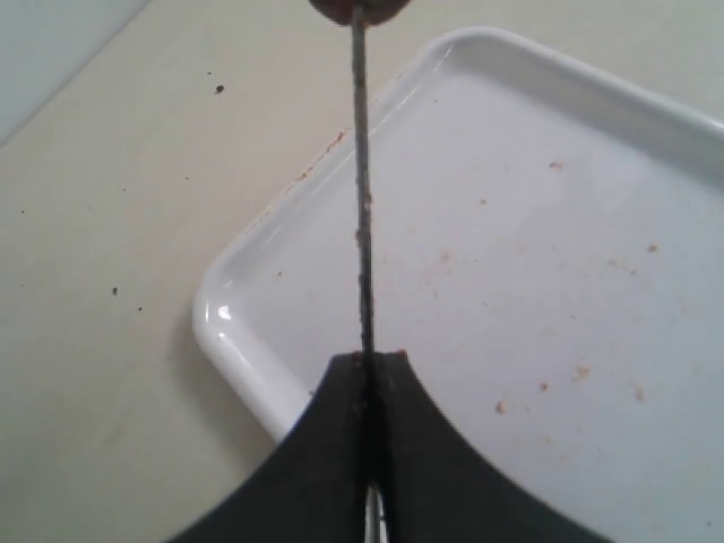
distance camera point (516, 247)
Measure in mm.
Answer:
217
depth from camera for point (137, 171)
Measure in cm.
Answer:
30.1
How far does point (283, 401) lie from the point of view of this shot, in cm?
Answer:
21.4
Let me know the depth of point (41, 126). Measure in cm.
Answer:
34.4
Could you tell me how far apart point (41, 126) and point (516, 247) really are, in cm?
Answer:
29.5
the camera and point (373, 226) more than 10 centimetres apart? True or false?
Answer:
true
